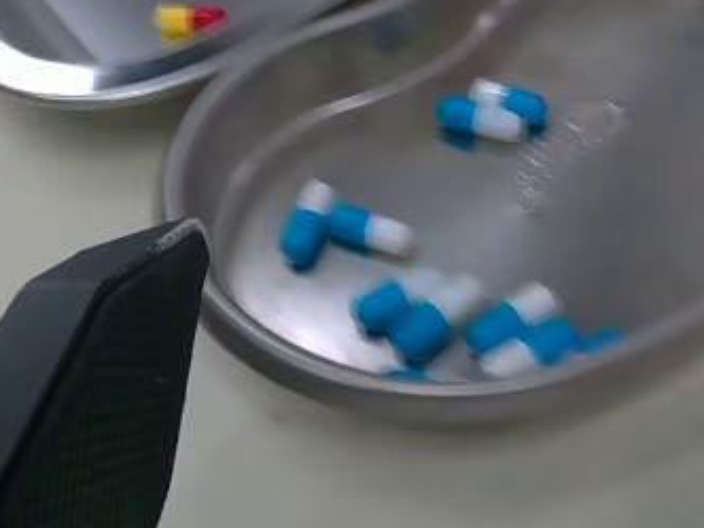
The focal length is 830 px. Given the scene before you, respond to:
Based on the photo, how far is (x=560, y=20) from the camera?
0.718 ft

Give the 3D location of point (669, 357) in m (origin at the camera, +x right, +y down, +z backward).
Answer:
(0.057, 0.017, -0.145)

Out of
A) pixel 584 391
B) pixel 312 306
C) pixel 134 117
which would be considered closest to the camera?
pixel 584 391

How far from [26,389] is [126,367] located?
13mm

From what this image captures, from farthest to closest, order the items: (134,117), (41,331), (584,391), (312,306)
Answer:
(134,117) > (312,306) > (584,391) > (41,331)

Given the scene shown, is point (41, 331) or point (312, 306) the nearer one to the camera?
point (41, 331)

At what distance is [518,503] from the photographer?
0.147m

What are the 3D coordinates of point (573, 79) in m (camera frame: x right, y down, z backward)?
(0.057, -0.048, -0.207)

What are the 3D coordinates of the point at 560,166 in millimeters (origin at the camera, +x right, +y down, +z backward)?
(49, -23, -192)

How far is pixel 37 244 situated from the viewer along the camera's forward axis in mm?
206

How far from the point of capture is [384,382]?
140 mm

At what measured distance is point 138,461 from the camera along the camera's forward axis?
0.080m

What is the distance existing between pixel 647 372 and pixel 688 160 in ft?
0.218

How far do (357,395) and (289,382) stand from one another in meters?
0.012

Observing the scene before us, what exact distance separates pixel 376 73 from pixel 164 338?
13.4cm

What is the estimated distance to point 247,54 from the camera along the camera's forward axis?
19.5cm

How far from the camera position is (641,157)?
190 millimetres

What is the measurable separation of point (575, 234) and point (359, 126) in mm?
60

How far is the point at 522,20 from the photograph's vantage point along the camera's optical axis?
21.9cm

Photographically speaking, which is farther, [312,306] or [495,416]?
[312,306]

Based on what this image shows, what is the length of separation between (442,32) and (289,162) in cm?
5.3

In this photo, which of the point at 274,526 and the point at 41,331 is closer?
the point at 41,331

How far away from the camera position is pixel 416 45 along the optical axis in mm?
208
